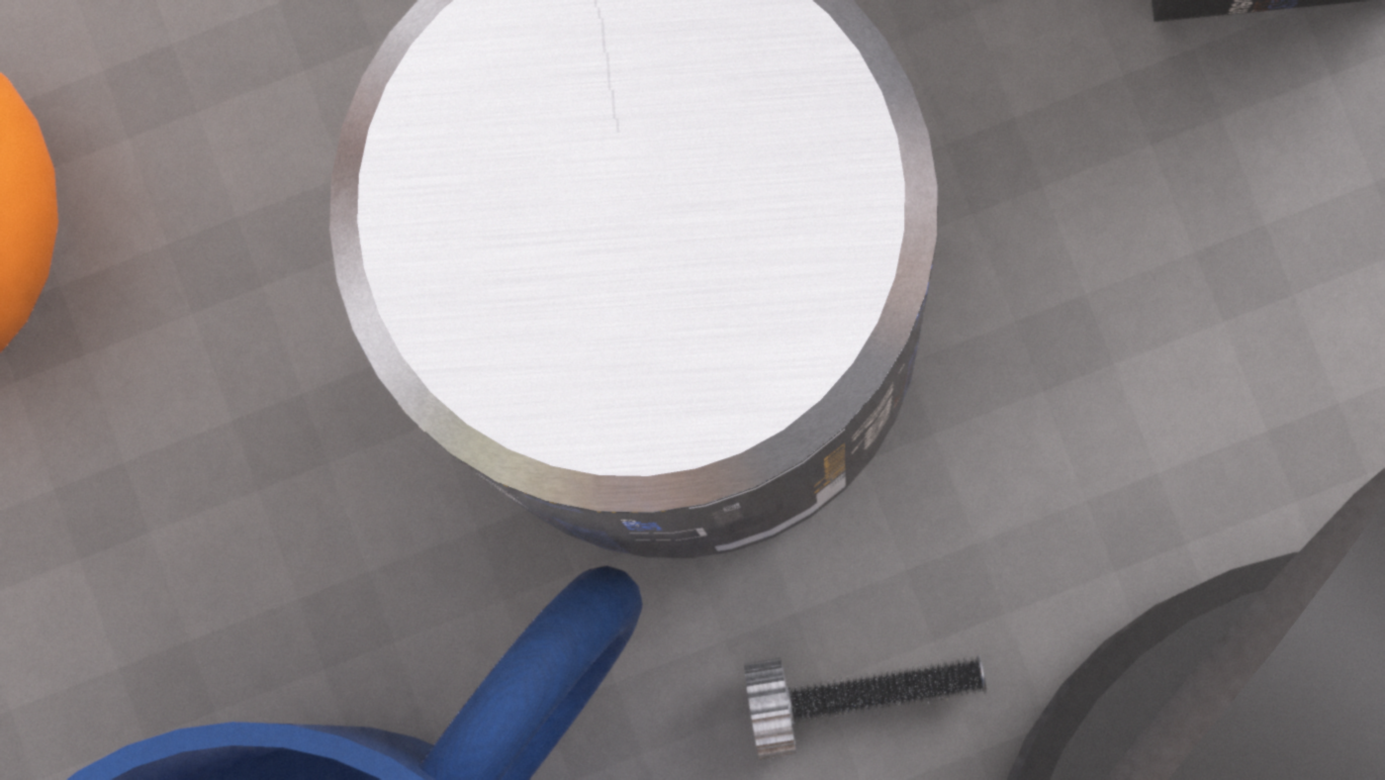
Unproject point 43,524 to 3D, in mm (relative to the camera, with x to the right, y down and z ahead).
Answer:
(-99, 20, 516)

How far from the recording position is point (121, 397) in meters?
0.517

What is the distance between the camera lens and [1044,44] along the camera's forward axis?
1.694ft

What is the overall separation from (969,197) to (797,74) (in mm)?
113

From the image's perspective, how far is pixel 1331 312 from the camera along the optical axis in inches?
20.08

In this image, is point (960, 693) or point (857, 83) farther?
point (960, 693)

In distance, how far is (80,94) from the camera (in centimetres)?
52.2

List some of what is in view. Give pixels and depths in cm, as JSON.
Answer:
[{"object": "bolt", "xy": [789, 706], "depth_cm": 49.7}]

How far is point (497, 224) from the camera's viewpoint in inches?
15.96

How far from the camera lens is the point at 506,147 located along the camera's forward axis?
40.6 centimetres

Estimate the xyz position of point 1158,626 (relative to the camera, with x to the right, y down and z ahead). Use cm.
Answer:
(6.5, 3.3, 47.3)

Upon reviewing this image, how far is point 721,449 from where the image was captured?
40.1cm

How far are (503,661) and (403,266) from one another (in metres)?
0.065

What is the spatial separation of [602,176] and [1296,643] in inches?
4.08

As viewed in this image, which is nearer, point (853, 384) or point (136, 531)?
point (853, 384)

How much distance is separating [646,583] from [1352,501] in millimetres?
136

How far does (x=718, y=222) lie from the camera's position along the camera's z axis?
404mm
